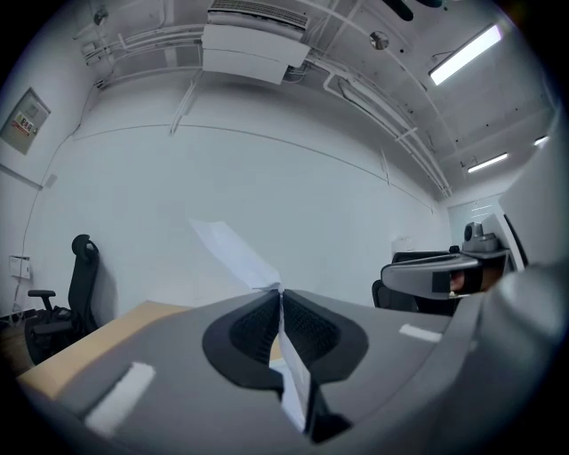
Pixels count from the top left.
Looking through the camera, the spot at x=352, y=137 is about 157.0 centimeters away.
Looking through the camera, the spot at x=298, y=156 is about 114.4 centimeters away.
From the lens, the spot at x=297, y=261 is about 97.3 centimeters away.
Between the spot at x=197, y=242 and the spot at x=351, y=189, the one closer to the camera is the spot at x=197, y=242.
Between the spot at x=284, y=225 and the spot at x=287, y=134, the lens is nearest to the spot at x=284, y=225.
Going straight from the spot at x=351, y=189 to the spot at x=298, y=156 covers 66.8 centimeters.
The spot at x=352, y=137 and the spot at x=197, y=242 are 218.9 centimeters apart.
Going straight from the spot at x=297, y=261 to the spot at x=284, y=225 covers 28.7 centimeters.
